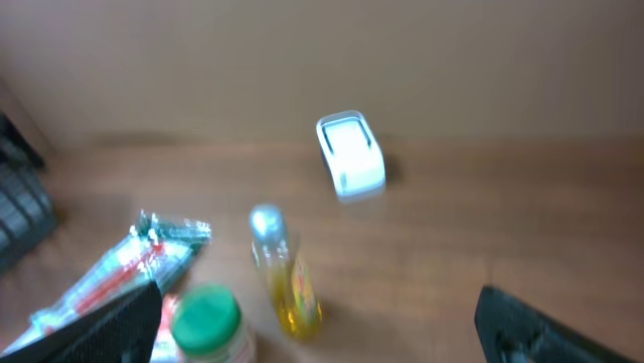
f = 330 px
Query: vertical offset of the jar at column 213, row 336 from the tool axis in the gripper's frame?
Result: down by 18 centimetres
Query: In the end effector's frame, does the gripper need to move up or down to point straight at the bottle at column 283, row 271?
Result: down
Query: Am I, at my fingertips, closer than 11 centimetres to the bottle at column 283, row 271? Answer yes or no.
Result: no
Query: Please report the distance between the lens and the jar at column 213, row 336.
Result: 30 centimetres
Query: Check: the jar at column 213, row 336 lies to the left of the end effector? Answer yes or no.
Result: yes
